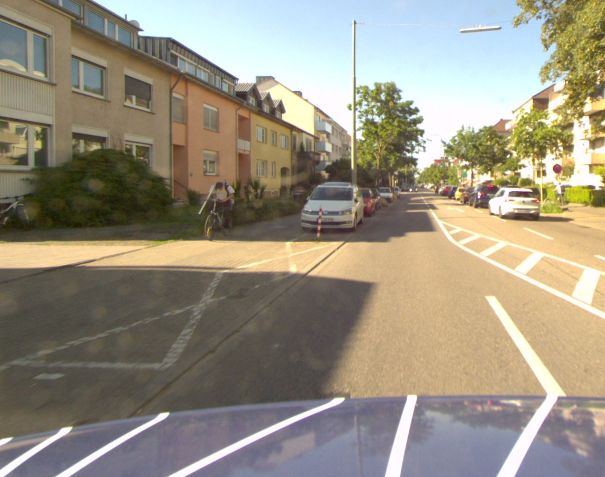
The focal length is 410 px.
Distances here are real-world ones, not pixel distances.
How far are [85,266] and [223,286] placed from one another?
340 cm

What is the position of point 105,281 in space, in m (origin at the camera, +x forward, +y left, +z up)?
(8.32, 3.13, -0.66)

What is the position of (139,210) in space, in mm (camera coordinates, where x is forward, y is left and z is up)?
(17055, 5488, 1122)

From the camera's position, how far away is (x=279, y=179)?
4256cm

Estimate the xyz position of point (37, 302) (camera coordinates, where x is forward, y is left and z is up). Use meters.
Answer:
(7.18, 3.51, -0.82)

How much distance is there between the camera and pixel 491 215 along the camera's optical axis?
19.8m

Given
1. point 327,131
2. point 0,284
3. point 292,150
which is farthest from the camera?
point 327,131

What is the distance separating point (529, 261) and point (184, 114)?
23320 mm

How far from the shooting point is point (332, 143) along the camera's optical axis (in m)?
59.9

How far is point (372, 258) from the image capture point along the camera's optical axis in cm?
958

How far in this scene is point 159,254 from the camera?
10902mm

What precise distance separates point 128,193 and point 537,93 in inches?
2445

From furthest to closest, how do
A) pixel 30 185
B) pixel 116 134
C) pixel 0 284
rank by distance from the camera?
pixel 116 134, pixel 30 185, pixel 0 284

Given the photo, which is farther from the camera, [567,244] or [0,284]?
[567,244]

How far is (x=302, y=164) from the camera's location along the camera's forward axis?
48.8 meters

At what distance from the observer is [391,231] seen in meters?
14.8

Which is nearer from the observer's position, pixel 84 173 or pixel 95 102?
pixel 84 173

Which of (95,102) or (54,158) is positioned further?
(95,102)

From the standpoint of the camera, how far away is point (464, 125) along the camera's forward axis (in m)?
50.4

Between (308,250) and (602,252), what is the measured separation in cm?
743

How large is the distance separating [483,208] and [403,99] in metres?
10.3

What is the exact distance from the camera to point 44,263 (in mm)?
10154

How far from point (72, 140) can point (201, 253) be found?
9.63 meters
